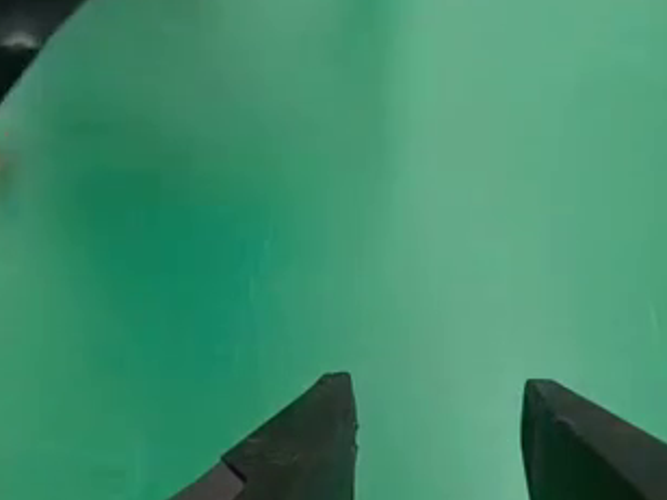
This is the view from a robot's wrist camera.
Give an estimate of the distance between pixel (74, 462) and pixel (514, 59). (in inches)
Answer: 10
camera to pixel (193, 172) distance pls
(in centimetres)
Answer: 32
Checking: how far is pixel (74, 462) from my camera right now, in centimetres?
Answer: 25
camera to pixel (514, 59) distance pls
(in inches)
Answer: 14
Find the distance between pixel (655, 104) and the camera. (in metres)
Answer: 0.33
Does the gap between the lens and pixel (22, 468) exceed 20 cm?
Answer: Yes.
